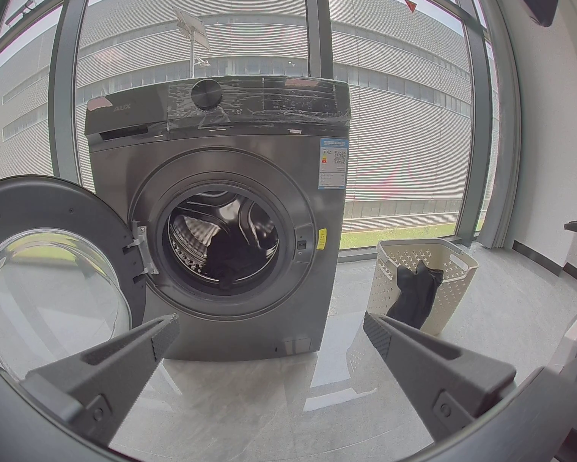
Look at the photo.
quick q: pixel 286,143 under 90 cm from the cam? Write 1 for yes and 0 for no.
1
How big is the depth gap between pixel 329,51 and the washing machine located at 246,155? Tell me briefly.
Just about 34.9 cm.
Which is farther from the spot the photo was taken from, pixel 276,67 or pixel 146,192? Tell me briefly.
It would be pixel 276,67.
Say which is more distant from the camera: pixel 244,388 or pixel 139,255. Tell me briefly.
Pixel 244,388 is deeper.
Say how far pixel 329,51 is from the washing machine located at 246,155. Tell me briefly.
It comes to 83.1 cm.
Between pixel 126,327 and pixel 276,67, what's the distance? Tell me briefly.
It's about 117.6 cm.
